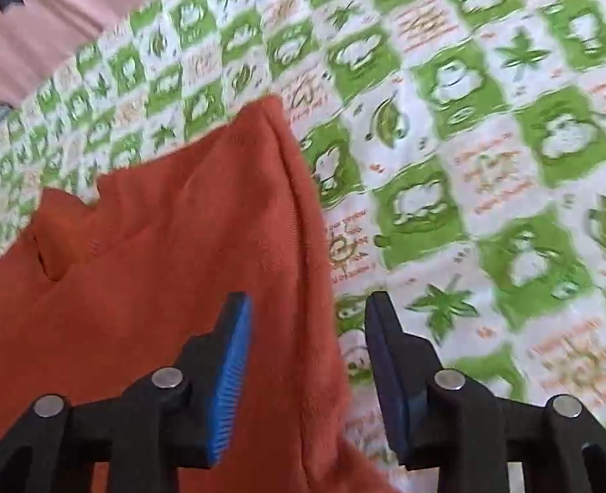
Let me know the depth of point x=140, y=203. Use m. I'd say 0.250 m.
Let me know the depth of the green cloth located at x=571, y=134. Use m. I'd say 0.148 m.
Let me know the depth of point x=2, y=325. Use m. I'd say 0.290 m.
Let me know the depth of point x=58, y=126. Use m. I'd say 0.377 m.
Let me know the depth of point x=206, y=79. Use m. I'd say 0.290 m.
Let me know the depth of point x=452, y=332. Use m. I'd say 0.152 m.
